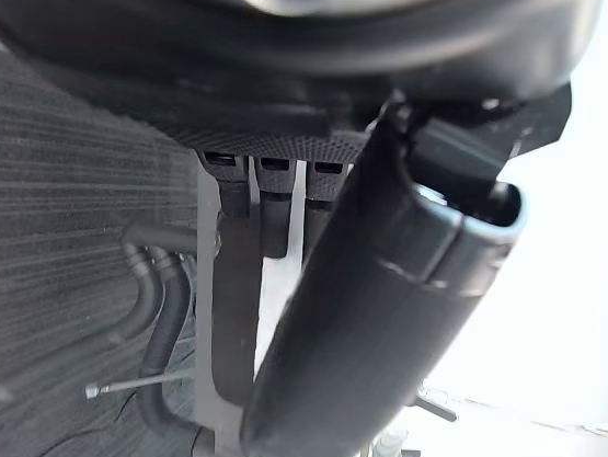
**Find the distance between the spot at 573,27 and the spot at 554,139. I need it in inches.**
0.8 inches

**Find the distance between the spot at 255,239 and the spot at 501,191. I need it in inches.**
4.7 inches

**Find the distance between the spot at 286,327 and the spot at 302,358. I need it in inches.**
0.3 inches

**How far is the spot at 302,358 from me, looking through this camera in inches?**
2.8 inches

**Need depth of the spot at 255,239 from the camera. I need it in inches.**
6.3 inches

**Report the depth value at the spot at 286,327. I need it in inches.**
3.0 inches

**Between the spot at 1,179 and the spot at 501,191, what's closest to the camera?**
the spot at 501,191

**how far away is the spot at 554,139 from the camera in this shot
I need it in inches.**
2.2 inches

